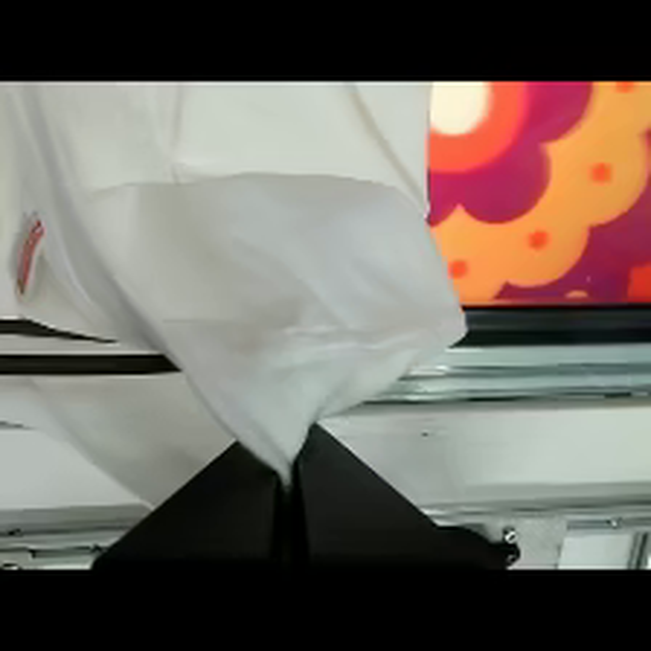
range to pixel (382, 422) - 17.8 in
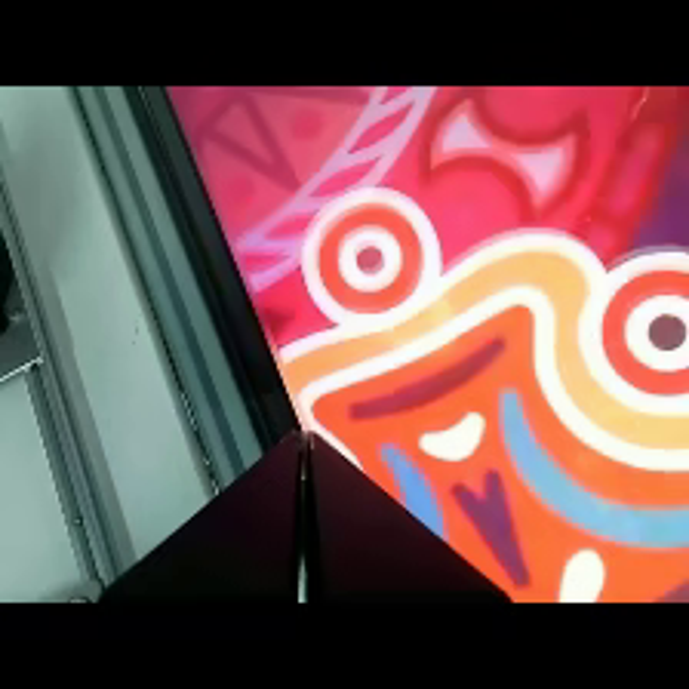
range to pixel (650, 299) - 15.2 in
